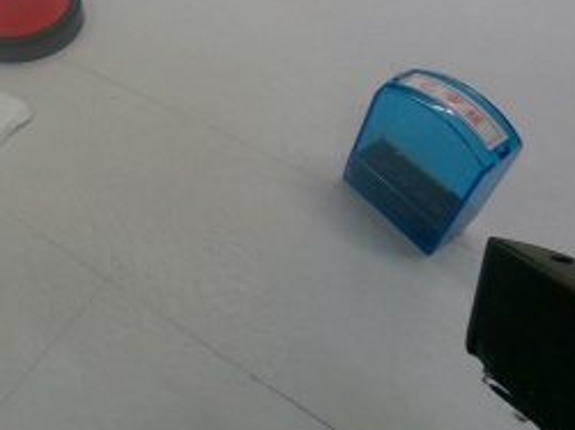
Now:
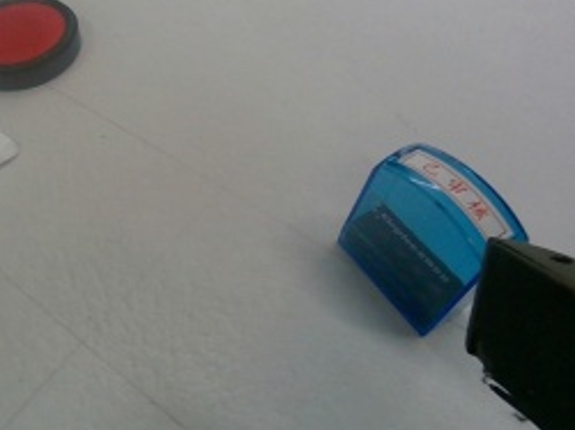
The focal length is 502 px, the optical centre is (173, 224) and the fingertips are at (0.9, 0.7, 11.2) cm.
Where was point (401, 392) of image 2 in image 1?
[412, 304]
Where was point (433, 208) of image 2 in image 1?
[434, 121]
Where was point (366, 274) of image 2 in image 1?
[372, 204]
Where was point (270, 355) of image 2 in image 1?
[287, 280]
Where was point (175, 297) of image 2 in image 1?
[194, 235]
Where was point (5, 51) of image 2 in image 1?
[12, 25]
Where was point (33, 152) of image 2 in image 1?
[46, 115]
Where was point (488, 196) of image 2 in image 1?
[483, 105]
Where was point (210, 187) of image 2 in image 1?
[218, 137]
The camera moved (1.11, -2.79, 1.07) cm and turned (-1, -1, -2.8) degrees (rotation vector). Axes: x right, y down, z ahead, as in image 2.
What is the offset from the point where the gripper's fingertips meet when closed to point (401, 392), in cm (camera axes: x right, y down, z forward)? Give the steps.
Match in image 1: (412, 304)
Lens distortion: small
With the camera's turn undone = (412, 304) rotated by (1, 1, 2.8) degrees = (418, 308)
Shift in y = 308 − 392 = -84 px
Pixels from centre = 308 − 224 = 84 px
Depth = (focal length × move down − pixels from centre × move ahead) ÷ shift = (502 × (-2.79) − 84 × 1.07) ÷ (-84) = (-1400.58 − 89.88) ÷ (-84) = -1490.46 ÷ (-84) = 17.7 cm
Right of the camera = (x − centre x) × depth ÷ focal length = (401 − 173) × 17.7 ÷ 502 = 8.0 cm
Down from the camera = (y − centre y) × depth ÷ focal length = (392 − 224) × 17.7 ÷ 502 = 5.9 cm
Offset = (right, down, depth) − fingertips = (8.0, 5.9, 17.7) − (0.9, 0.7, 11.2) = (7.1, 5.2, 6.5) cm
Would the fingertips close on that exact spot? no
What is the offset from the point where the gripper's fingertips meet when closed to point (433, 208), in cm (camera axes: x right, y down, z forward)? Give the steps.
Match in image 1: (434, 121)
Lens distortion: small
With the camera's turn undone = (434, 121) rotated by (1, 1, 2.8) degrees = (451, 124)
Shift in y = 124 − 208 = -84 px
Pixels from centre = 124 − 224 = -100 px
Depth = (focal length × move down − pixels from centre × move ahead) ÷ shift = (502 × (-2.79) − (-100) × 1.07) ÷ (-84) = (-1400.58 − (-107)) ÷ (-84) = -1293.58 ÷ (-84) = 15.4 cm
Right of the camera = (x − centre x) × depth ÷ focal length = (433 − 173) × 15.4 ÷ 502 = 8.0 cm
Down from the camera = (y − centre y) × depth ÷ focal length = (208 − 224) × 15.4 ÷ 502 = -0.5 cm
Offset = (right, down, depth) − fingertips = (8.0, -0.5, 15.4) − (0.9, 0.7, 11.2) = (7.1, -1.2, 4.2) cm
Would the fingertips close on that exact spot? no
